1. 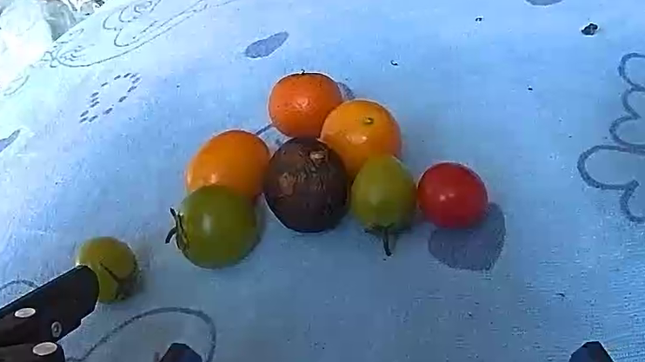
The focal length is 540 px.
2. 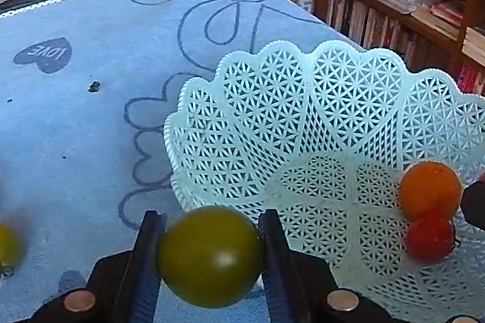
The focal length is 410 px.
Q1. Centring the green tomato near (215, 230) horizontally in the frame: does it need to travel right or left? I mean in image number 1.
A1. right

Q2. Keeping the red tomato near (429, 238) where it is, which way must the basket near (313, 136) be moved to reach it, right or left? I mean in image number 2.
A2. right

